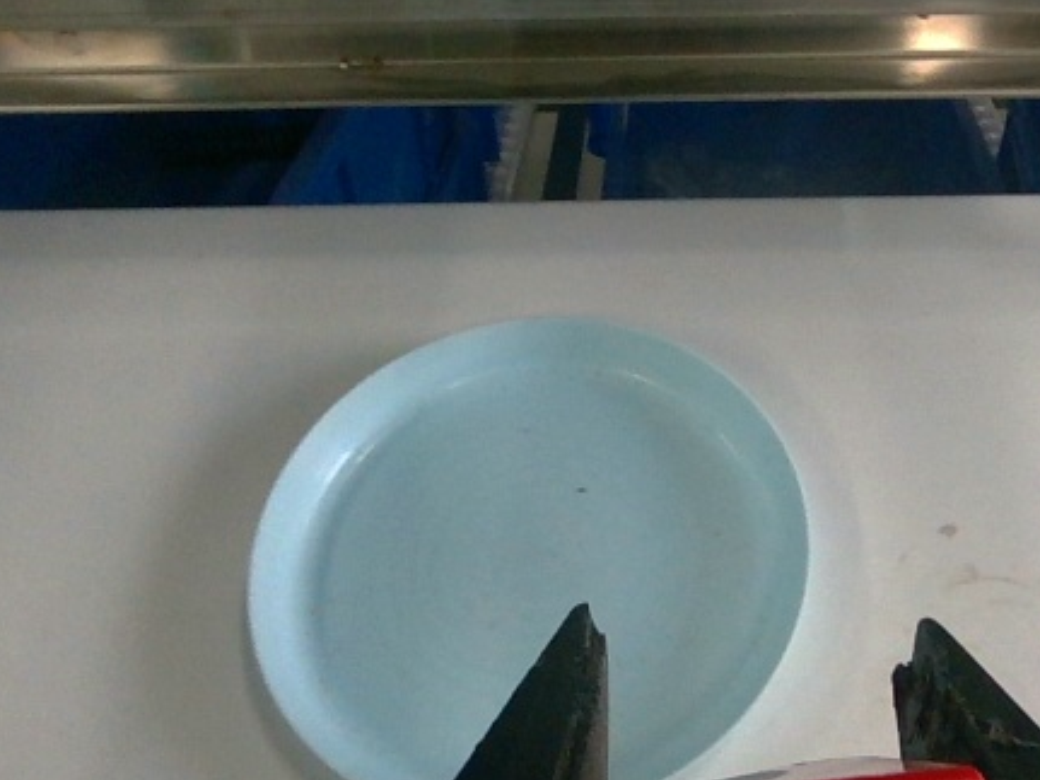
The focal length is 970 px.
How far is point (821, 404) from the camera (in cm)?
37.8
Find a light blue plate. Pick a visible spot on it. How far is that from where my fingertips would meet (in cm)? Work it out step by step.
Where the fingertips would meet: pixel (748, 637), depth ≈ 10.1 cm
Light blue plate: pixel (527, 469), depth ≈ 35.6 cm
Ahead = object depth - fingertip depth = 35.6 - 10.1 = 25.5 cm
Right of the fingertips ≈ -5.9 cm
Down from the fingertips ≈ -0.4 cm
Straight-line distance = sqrt(ahead^2 + right^2 + down^2) = sqrt(25.5^2 + (-5.9)^2 + (-0.4)^2) = 26.2 cm
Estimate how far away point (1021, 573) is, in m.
0.332
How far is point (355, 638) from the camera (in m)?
0.317
